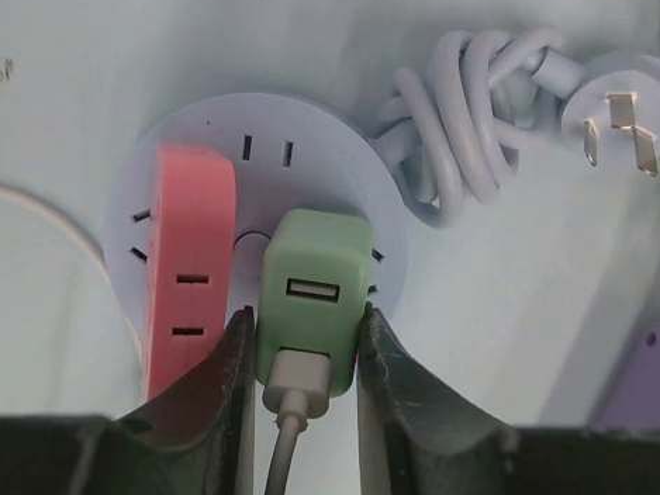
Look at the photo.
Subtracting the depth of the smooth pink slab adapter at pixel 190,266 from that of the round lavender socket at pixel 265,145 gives one inch.
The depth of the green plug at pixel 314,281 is five inches.
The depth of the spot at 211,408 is three inches.
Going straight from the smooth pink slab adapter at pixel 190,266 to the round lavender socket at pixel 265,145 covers two inches.
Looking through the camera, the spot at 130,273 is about six inches away.
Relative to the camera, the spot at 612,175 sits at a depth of eight inches.
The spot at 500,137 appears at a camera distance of seven inches.
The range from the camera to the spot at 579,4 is seven inches.
